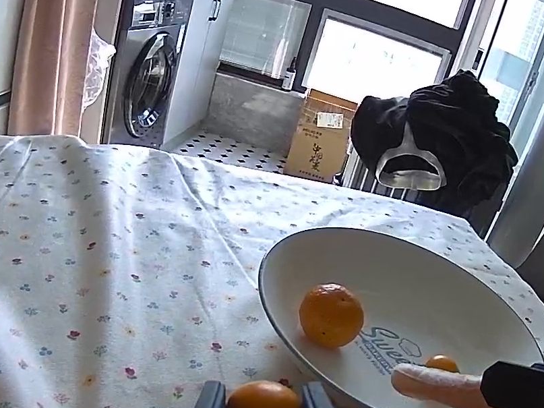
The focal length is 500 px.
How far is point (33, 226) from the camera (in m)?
0.346
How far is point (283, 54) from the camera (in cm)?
269.8
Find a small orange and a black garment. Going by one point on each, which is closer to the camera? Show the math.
Small orange: at (330, 313), depth ≈ 30.0 cm
Black garment: at (454, 121), depth ≈ 115.7 cm
Compare the depths: 30.0 < 115.7
Answer: small orange
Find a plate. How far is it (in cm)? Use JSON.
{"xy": [424, 307], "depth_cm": 37.6}
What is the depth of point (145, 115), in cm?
187.4
